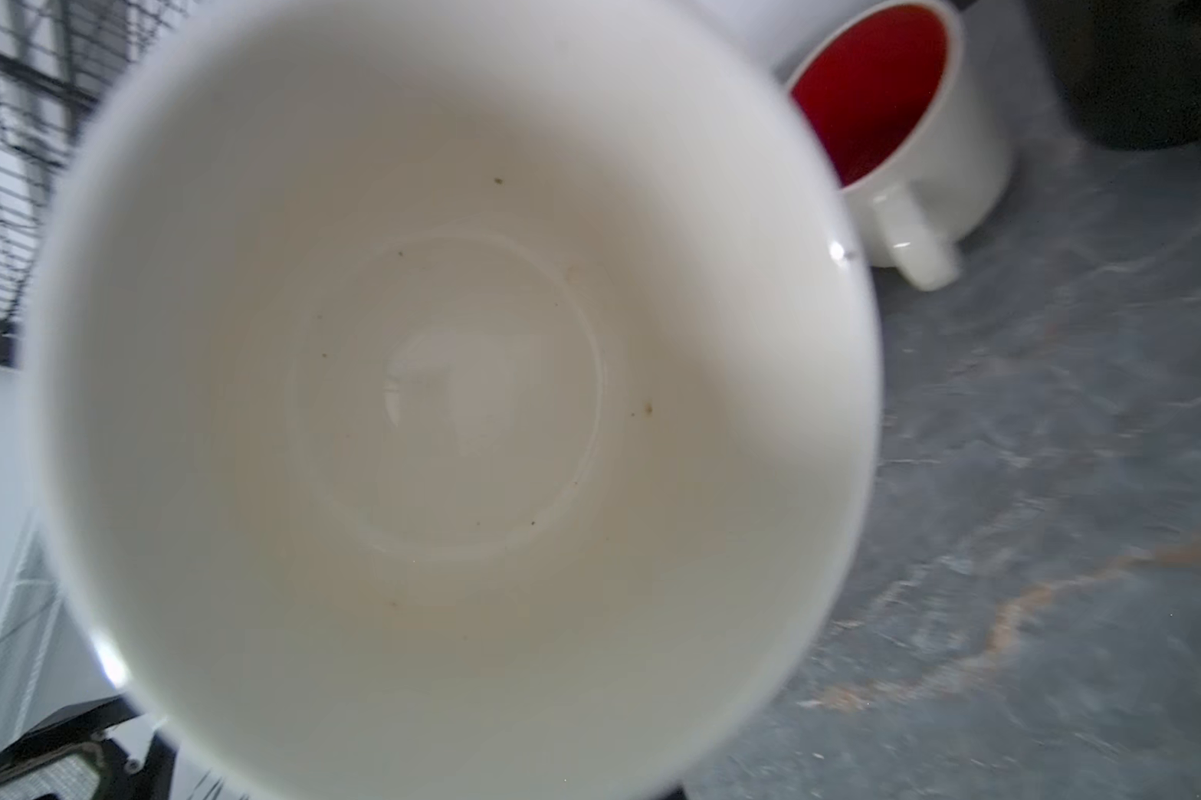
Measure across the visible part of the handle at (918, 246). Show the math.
Physical size ≈ 4.7 cm
Endpoints: (877, 193), (948, 284)
Apparent size = √((948 - 877)² + (284 - 193)²) = 115 px
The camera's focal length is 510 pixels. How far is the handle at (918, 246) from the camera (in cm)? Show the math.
Distance = focal length × physical size / apparent size = 510 × 4.7 / 115 = 20.8 cm
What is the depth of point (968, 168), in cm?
22.0
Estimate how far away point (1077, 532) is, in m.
0.20
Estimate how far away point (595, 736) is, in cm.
7.4
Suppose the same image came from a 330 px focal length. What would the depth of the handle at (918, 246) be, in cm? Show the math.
Distance = focal length × physical size / apparent size = 330 × 4.7 / 115 = 13.5 cm
